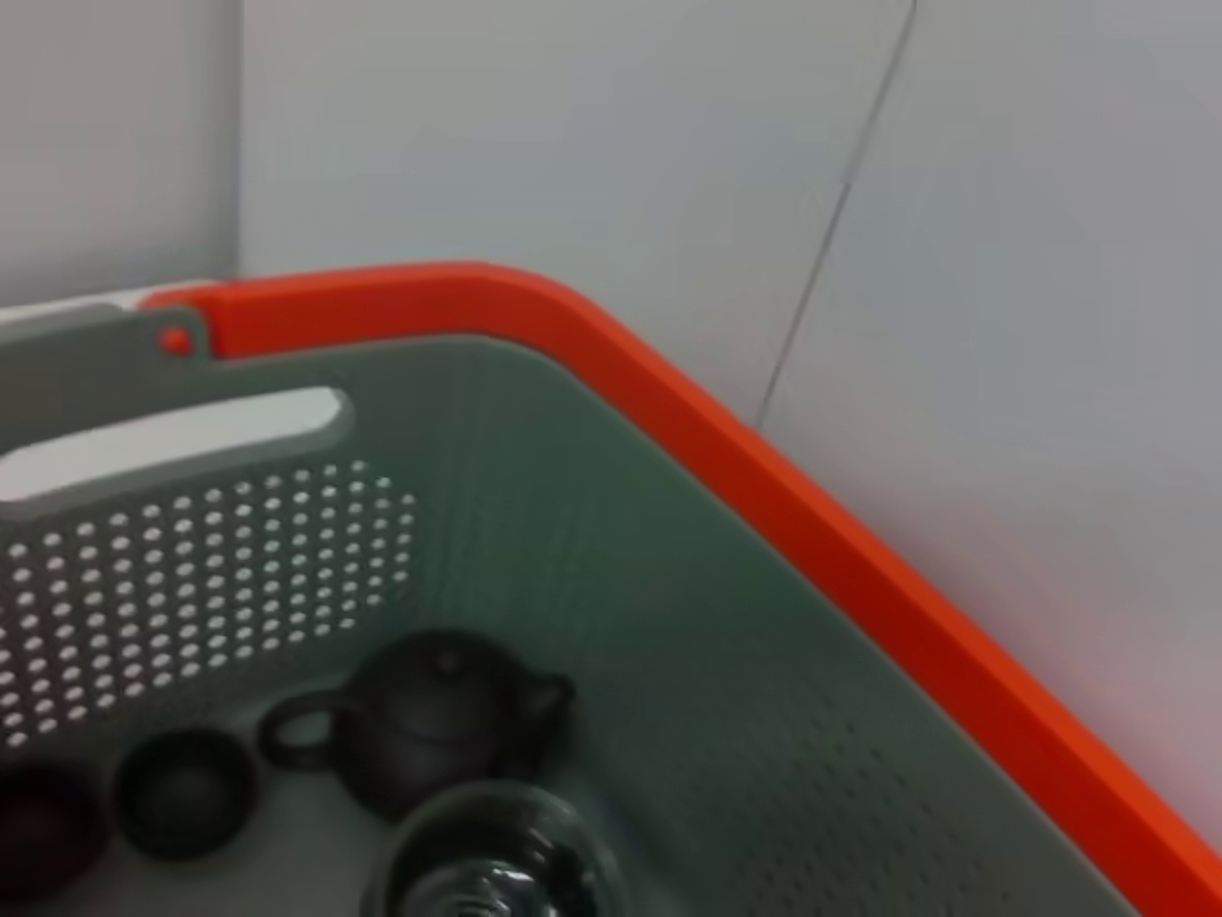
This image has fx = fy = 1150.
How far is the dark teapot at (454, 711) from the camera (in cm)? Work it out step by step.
True span ≈ 11.2 cm
Opposite edges: (279, 765), (566, 678)
Apparent span = √((566 − 279)² + (765 − 678)²) = 300 px
Depth = focal length × true span ÷ apparent span = 1150 × 11.2 ÷ 300 = 42.9 cm
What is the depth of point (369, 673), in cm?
44.7
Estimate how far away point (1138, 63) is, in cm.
28.6
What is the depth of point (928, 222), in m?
0.34
